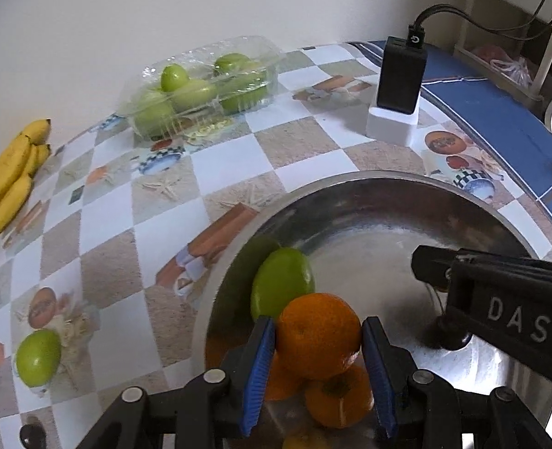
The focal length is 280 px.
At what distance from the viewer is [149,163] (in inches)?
10.52

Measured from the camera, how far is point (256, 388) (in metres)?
0.080

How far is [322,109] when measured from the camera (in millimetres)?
287

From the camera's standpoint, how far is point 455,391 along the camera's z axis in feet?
0.190

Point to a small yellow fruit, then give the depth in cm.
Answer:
(305, 448), 10.7 cm

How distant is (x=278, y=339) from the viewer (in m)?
0.115

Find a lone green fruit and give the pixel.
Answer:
[39,356]

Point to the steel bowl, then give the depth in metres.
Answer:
[374,190], 0.185 metres

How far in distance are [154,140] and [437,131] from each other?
311 mm

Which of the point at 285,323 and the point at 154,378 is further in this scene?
the point at 154,378

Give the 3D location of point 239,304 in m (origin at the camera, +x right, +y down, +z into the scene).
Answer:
(-0.022, 0.046, 0.159)

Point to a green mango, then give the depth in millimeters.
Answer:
[282,276], 153 millimeters

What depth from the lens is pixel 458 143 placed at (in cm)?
24.4

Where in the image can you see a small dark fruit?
[31,433]

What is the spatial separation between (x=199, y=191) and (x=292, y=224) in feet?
0.325

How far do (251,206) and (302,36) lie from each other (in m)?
0.335

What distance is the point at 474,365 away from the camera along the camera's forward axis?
0.428 feet

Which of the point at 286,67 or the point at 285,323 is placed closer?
the point at 285,323

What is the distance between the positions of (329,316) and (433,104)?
12.20 inches

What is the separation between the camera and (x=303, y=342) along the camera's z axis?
0.107m

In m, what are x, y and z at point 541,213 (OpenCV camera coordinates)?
(0.254, -0.019, 0.182)

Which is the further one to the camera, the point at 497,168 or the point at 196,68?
the point at 196,68
